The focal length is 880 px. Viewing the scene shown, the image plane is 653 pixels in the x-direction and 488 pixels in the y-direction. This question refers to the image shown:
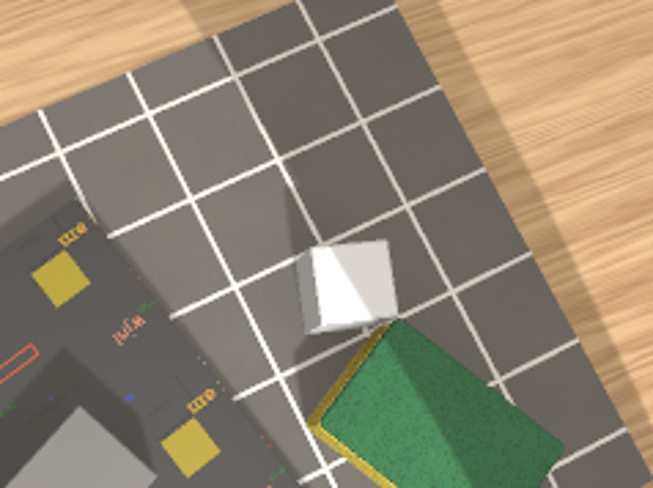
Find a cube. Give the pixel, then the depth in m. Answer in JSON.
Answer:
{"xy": [347, 286], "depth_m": 0.435}

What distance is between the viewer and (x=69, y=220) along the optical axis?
435 mm

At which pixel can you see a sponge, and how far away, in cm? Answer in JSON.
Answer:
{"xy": [434, 437], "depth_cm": 43.0}

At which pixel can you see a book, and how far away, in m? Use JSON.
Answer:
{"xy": [135, 376], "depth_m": 0.425}

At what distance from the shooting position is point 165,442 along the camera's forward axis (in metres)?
0.422

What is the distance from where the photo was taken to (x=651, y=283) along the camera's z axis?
520 mm

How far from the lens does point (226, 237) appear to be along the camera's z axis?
0.466 meters
